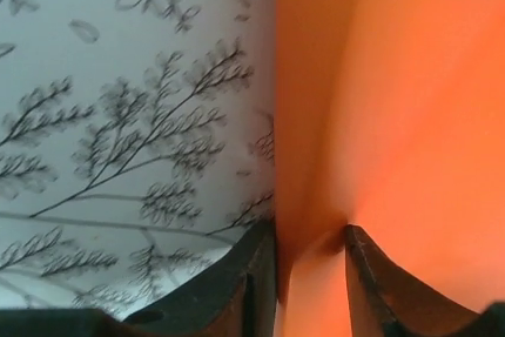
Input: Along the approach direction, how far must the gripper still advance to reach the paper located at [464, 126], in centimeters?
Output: 4.6
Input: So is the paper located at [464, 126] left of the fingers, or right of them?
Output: right
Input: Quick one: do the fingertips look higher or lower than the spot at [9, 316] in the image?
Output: higher
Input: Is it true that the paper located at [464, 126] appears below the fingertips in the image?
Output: no
